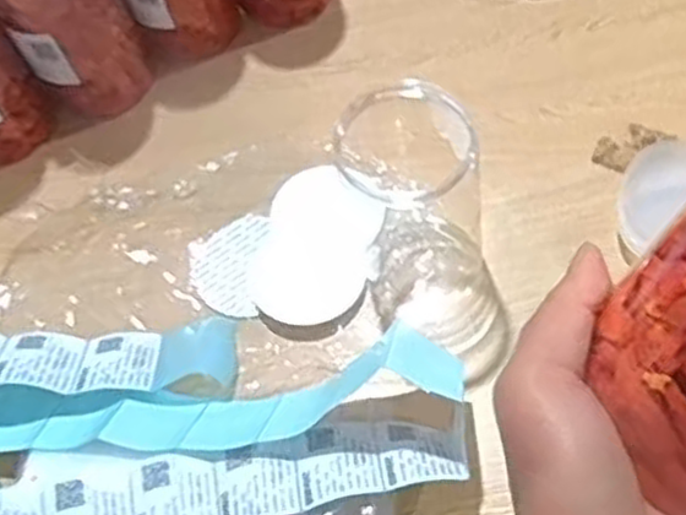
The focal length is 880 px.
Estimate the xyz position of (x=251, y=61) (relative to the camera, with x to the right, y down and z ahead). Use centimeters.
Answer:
(-7.0, -15.7, 76.2)

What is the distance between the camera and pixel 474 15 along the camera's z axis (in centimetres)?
75.1

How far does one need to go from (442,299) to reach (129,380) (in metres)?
0.22

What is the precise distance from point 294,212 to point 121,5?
20.1 cm

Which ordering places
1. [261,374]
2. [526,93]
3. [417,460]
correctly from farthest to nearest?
1. [526,93]
2. [261,374]
3. [417,460]

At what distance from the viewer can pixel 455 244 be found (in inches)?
25.12

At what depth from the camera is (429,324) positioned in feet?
2.02

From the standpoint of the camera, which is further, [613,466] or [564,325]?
[564,325]

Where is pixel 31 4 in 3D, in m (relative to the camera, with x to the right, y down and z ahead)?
(-0.205, -0.167, 0.657)

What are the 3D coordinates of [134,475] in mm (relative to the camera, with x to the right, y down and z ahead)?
(-125, 134, 550)

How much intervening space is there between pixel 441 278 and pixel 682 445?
404 millimetres

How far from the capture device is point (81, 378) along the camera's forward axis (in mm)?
599

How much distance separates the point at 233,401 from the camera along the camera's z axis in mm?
593

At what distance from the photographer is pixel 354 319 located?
617mm

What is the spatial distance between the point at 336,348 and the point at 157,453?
0.13m

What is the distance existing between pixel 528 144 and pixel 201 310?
0.908ft

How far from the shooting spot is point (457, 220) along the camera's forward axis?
0.64 m

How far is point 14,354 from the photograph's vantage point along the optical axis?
61.1 cm

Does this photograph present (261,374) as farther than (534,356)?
Yes

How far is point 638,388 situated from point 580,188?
0.44 meters

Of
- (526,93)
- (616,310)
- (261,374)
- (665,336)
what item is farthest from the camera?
(526,93)

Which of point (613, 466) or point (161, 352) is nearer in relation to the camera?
point (613, 466)

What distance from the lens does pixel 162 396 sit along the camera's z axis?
599mm
